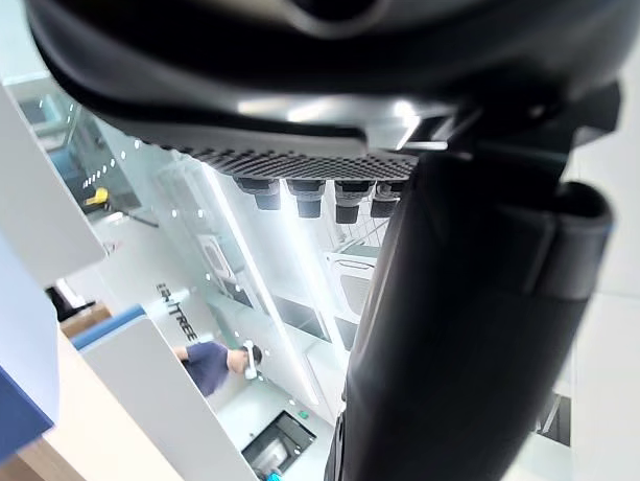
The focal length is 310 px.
Estimate how far from the lens the spot at pixel (7, 341) is. Answer in inches. Just the number.
7.7

At what distance from the camera does the spot at pixel (612, 70) appear (inches)? Just the number.
1.6

Give me the range from the camera to the spot at pixel (397, 108). Answer in inches. Just the number.
1.8

